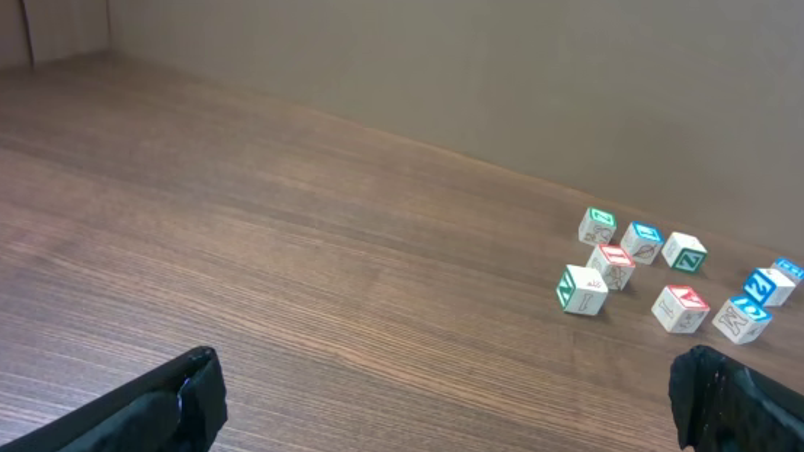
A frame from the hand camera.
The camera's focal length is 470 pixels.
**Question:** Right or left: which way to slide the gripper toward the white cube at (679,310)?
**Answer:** right

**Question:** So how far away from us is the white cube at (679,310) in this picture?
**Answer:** 408 mm

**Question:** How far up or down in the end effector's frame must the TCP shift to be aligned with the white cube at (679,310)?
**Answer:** 190 mm down

